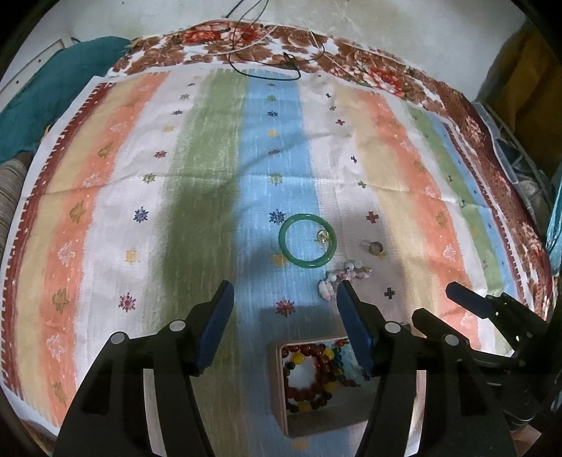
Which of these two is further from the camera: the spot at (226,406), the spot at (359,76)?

the spot at (359,76)

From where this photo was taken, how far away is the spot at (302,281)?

9.8 inches

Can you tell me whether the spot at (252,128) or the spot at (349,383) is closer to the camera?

the spot at (349,383)

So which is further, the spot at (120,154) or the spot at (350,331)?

the spot at (120,154)

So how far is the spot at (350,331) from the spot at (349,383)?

6.9 inches

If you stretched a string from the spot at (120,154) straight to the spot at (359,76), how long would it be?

28.0 inches

